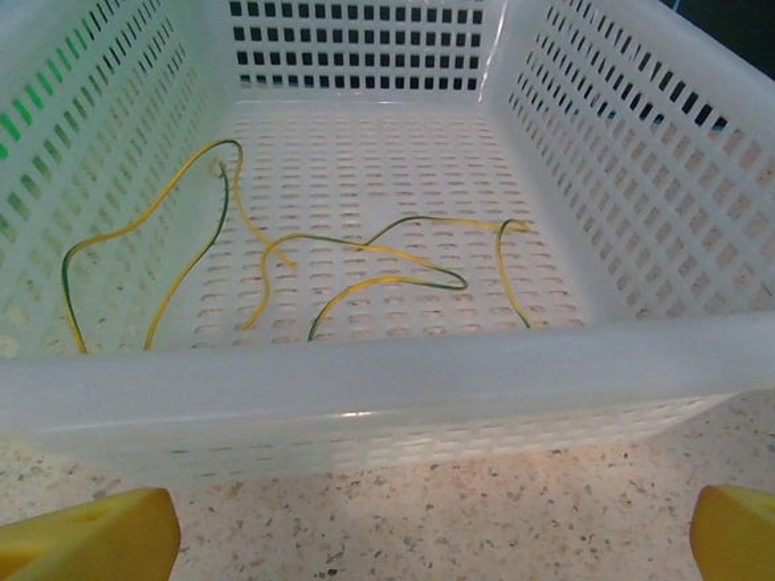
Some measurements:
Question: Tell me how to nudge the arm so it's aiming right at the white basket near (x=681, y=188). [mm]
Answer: 100 mm to the right and 29 mm up

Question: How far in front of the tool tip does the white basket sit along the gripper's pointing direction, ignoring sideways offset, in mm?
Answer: 140 mm

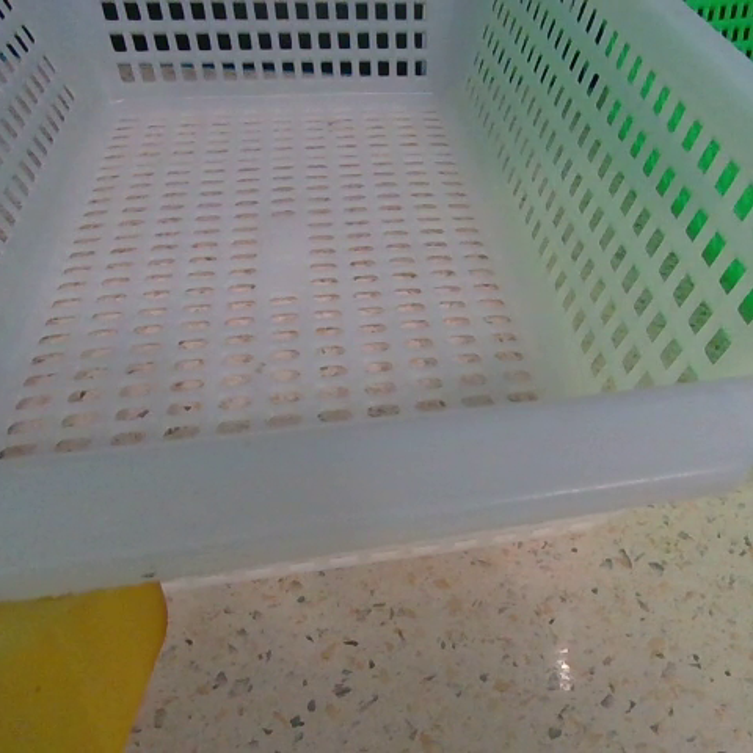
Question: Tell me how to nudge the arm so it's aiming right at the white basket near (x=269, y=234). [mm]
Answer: 84 mm to the left and 8 mm up

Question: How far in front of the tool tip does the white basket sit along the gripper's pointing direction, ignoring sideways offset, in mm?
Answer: 189 mm

